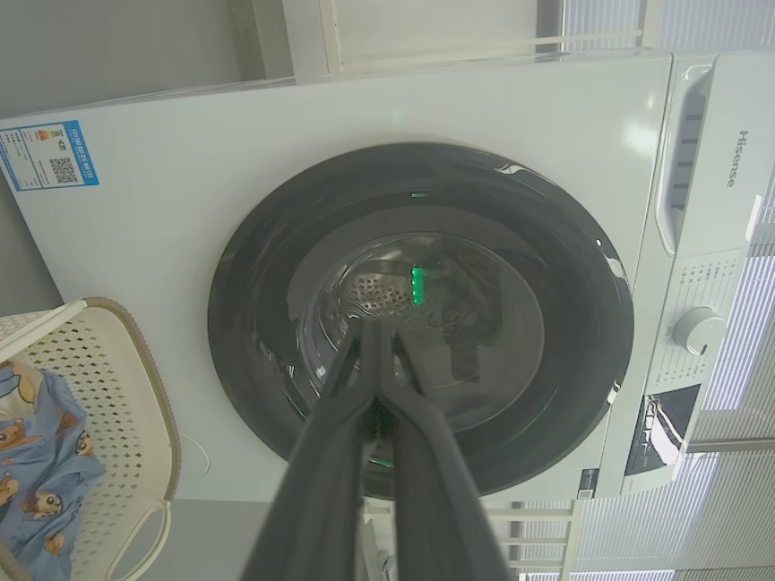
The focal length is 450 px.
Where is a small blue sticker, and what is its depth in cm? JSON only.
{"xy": [44, 152], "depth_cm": 44.4}
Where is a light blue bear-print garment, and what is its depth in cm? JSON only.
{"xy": [28, 457], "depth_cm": 41.4}
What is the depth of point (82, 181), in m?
0.454
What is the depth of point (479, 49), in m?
1.109
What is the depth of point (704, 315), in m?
0.465
